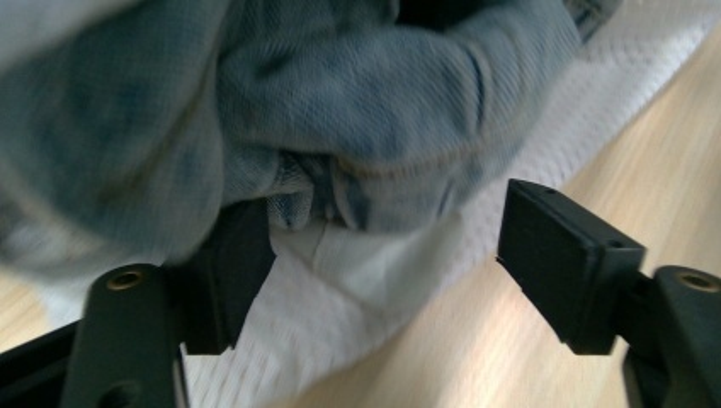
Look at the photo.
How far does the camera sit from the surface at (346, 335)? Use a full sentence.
The distance between the lens and the surface at (346, 335) is 117 mm.
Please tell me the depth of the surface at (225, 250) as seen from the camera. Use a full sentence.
The camera sees the surface at (225, 250) at a depth of 72 mm.
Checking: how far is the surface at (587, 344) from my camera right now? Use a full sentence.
Relative to the camera, the surface at (587, 344) sits at a depth of 72 mm.
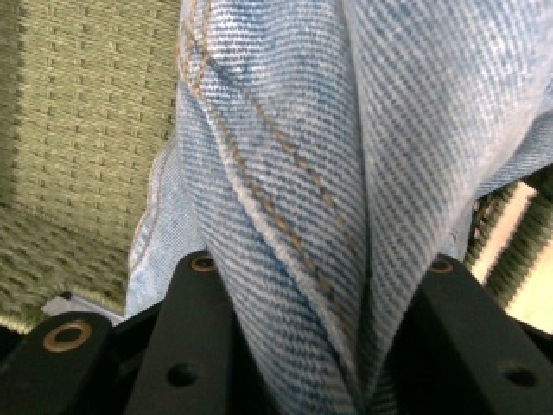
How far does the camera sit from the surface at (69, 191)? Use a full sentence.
The distance between the lens and the surface at (69, 191) is 313 mm.
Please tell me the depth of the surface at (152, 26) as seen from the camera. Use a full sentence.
The camera sees the surface at (152, 26) at a depth of 261 mm.
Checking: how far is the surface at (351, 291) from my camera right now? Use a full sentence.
Relative to the camera, the surface at (351, 291) sits at a depth of 66 mm.
